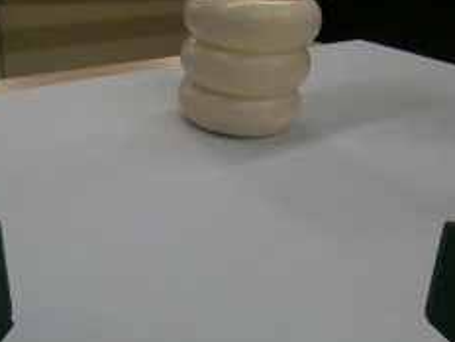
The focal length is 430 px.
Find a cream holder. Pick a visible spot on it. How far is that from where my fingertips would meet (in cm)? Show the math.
Where the fingertips would meet: at (210, 235), depth ~ 11.2 cm
Cream holder: at (246, 59), depth ~ 30.7 cm
Ahead = object depth - fingertip depth = 30.7 - 11.2 = 19.5 cm
Right of the fingertips ~ 4.3 cm
Down from the fingertips ~ -12.3 cm
Total distance = sqrt(ahead**2 + right**2 + down**2) = sqrt(19.5**2 + 4.3**2 + (-12.3)**2) = 23.5 cm
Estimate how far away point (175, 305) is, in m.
0.19
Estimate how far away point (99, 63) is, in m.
1.59
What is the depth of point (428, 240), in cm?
24.3
